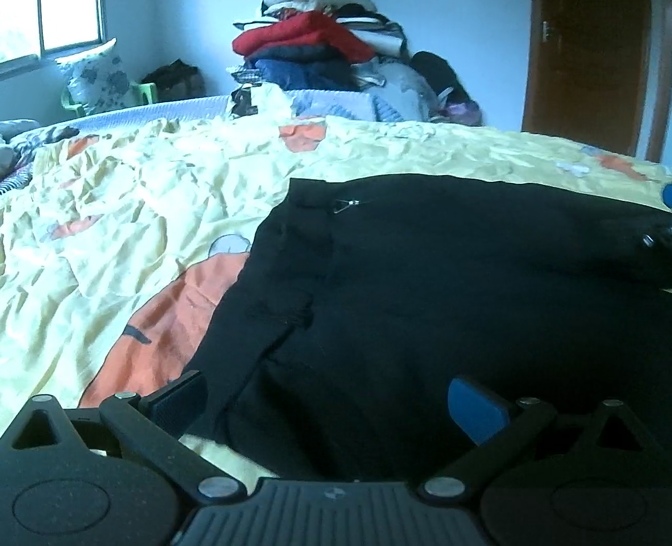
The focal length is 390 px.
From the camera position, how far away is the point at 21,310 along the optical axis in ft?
0.80

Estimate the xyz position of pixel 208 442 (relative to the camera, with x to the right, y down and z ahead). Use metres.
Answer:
(-0.063, 0.083, 0.168)

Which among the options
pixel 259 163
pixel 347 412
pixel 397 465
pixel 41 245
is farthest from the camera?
pixel 259 163

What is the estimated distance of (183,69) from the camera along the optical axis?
7.693ft

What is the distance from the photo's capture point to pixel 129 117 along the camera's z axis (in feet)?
3.52

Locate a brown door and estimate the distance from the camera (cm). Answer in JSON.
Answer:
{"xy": [591, 42], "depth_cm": 166.3}

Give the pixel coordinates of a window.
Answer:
(33, 1)

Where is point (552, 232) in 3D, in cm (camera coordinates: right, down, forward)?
(18.6, -3.6, 29.2)

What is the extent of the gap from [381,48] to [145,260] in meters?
1.98

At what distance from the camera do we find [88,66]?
5.250ft

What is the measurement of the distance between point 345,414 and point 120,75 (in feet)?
7.87

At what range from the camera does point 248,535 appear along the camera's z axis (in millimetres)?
46

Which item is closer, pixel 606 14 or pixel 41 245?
pixel 41 245

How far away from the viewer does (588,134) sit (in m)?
1.98

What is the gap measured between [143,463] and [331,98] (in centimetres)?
108.3

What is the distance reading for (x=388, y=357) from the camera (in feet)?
0.67

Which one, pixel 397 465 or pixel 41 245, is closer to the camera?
pixel 397 465

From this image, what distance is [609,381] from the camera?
16.8cm

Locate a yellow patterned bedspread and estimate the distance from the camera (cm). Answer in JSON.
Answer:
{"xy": [106, 228], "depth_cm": 35.3}

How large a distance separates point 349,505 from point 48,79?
8.133ft
